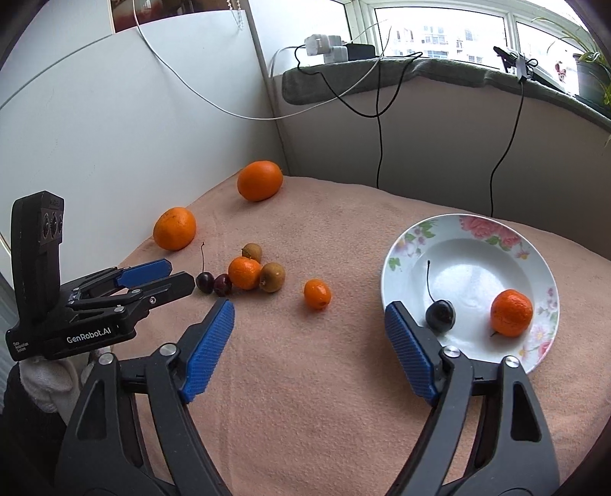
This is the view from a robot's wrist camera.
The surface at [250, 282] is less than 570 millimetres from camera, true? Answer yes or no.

yes

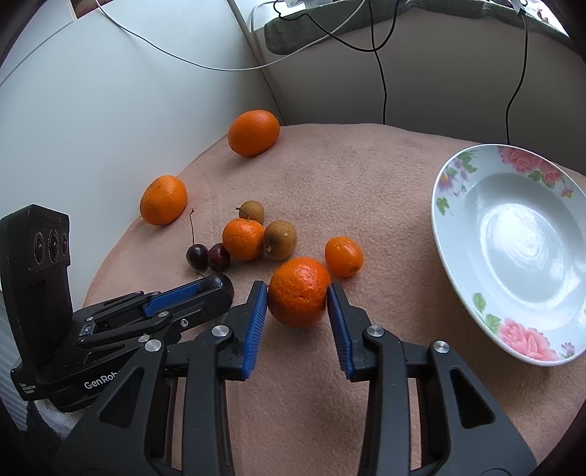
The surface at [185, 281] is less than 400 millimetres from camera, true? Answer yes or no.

yes

